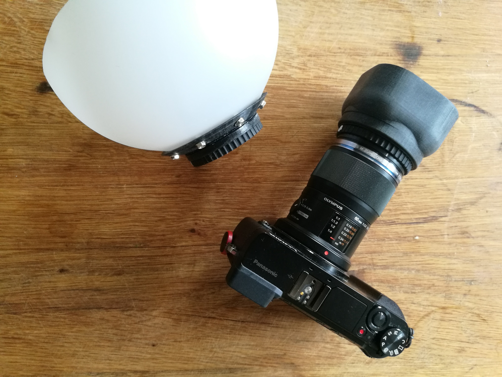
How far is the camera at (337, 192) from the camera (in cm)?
26.6
